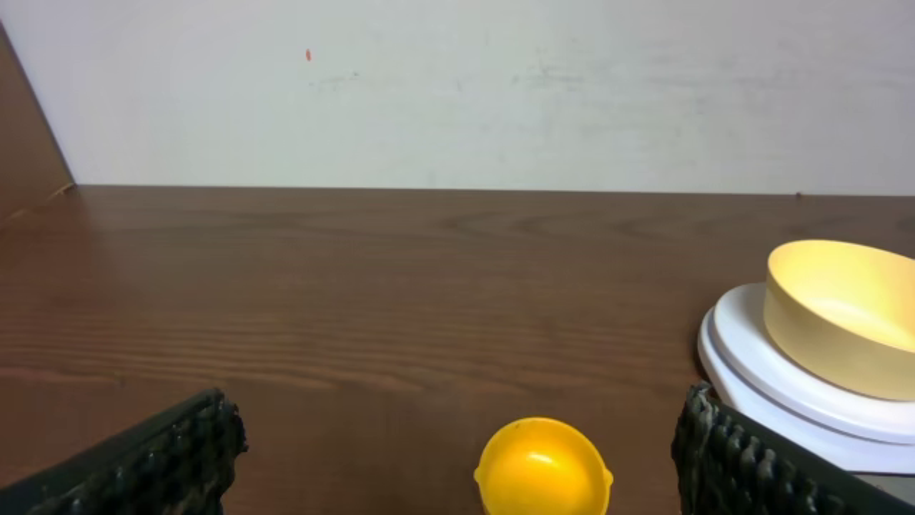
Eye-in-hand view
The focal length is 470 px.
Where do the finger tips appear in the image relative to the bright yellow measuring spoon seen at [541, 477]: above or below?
above
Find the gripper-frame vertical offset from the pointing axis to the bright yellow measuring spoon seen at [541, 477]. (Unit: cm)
down: 14.6
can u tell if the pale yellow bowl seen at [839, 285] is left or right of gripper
right
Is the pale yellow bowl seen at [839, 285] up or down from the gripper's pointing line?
down
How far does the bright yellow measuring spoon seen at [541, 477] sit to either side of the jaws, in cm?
right: 4.4
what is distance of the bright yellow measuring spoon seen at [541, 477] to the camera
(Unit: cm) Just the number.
25.2
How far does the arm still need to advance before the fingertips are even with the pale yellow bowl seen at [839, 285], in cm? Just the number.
21.2
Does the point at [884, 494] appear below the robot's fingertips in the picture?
yes
